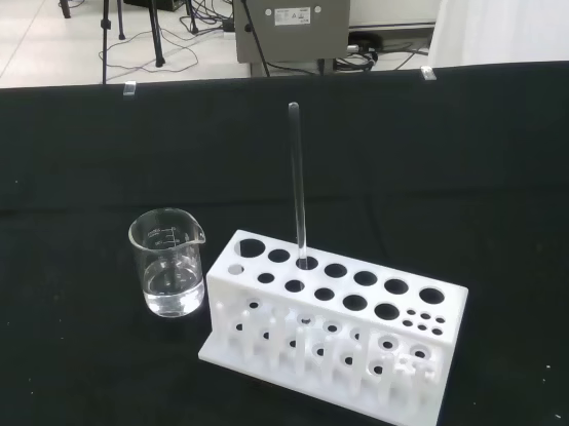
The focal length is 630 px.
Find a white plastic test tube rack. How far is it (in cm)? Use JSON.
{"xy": [352, 334], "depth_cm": 55.2}
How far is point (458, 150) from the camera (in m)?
0.886
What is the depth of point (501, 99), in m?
0.989
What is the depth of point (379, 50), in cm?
290.0
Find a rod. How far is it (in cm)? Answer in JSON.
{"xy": [294, 108], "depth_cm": 50.3}
